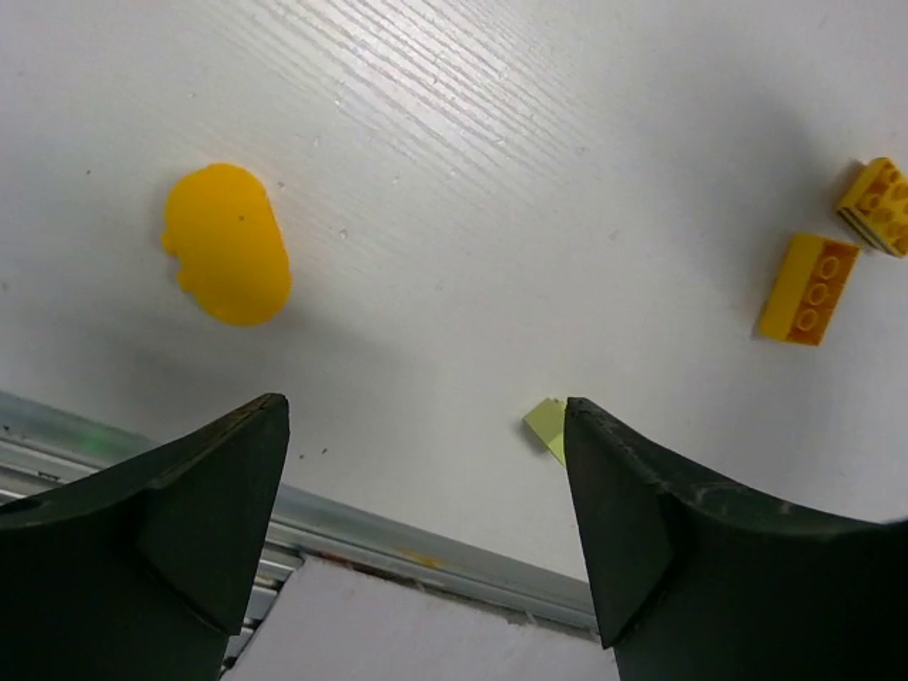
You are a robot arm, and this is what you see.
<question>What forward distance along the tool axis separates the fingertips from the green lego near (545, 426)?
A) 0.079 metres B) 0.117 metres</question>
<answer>A</answer>
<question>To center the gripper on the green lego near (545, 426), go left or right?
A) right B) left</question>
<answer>A</answer>
